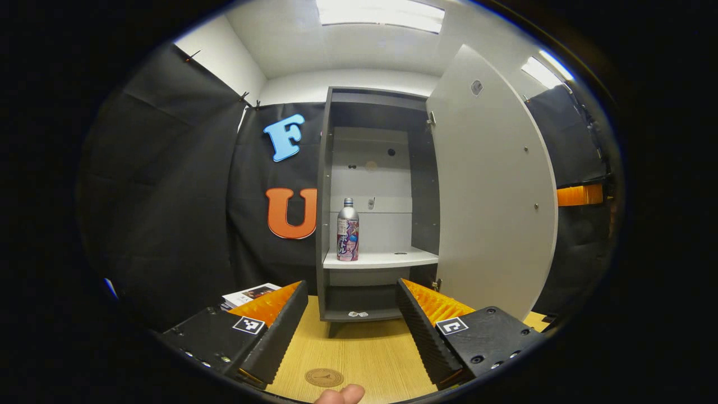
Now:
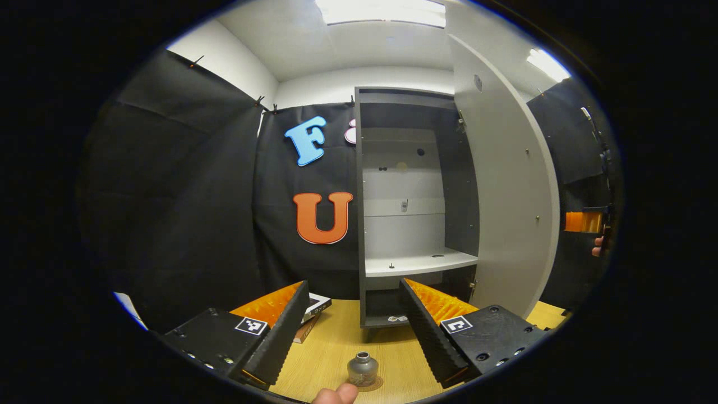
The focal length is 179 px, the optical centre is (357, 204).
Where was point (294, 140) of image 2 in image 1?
[272, 136]
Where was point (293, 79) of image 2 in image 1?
[279, 77]
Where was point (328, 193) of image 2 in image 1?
[300, 189]
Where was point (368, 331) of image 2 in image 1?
[331, 326]
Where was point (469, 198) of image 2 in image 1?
[433, 198]
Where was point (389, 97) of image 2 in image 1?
[361, 98]
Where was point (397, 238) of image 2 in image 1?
[362, 235]
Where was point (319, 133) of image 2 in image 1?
[296, 130]
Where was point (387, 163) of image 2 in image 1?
[357, 161]
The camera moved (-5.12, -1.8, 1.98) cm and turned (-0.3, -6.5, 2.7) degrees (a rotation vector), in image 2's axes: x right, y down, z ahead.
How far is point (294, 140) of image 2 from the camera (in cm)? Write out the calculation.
Same point in image 1: (272, 136)
Lens distortion: too large to triangulate
Depth ≈ 94.7 cm
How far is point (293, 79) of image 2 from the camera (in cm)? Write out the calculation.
Same point in image 1: (279, 77)
Lens distortion: too large to triangulate
Depth ≈ 148.0 cm
